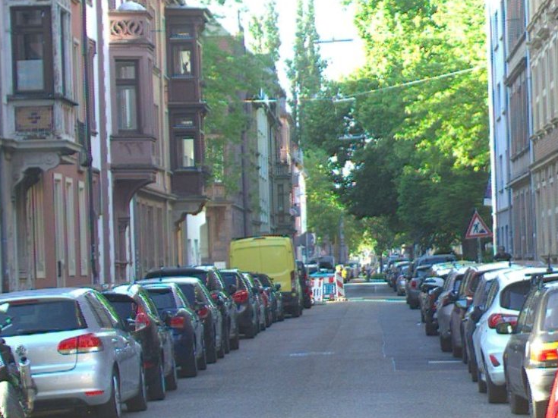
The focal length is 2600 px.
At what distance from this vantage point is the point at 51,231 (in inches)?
2056

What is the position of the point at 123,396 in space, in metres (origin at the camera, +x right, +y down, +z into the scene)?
(-1.58, 1.90, 26.54)

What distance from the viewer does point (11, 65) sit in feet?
159

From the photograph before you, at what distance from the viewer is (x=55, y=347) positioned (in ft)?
86.8

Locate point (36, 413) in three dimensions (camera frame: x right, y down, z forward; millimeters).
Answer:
(-2249, 1886, 24291)

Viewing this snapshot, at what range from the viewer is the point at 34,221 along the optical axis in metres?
49.9

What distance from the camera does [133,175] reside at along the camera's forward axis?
68.6 m

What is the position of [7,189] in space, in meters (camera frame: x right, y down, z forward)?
(-4.93, -0.35, 47.72)

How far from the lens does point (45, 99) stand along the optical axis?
50452mm

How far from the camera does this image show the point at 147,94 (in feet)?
237

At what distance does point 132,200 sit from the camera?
68.5 meters

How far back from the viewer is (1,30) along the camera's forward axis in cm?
4711
